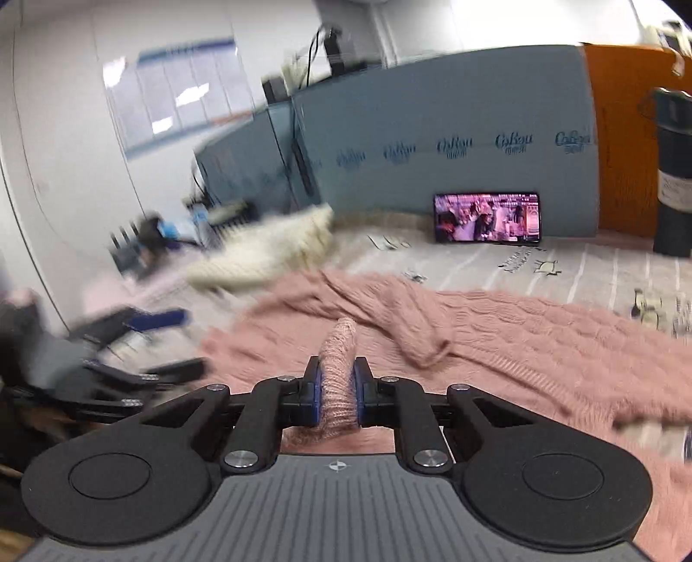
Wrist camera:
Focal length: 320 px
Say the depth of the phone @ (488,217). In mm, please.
419

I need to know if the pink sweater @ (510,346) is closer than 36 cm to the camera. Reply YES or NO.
YES

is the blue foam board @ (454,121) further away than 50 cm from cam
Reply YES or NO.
NO

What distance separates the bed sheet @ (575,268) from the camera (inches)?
11.9

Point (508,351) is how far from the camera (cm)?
22.7

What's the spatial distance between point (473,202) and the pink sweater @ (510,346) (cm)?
26.8

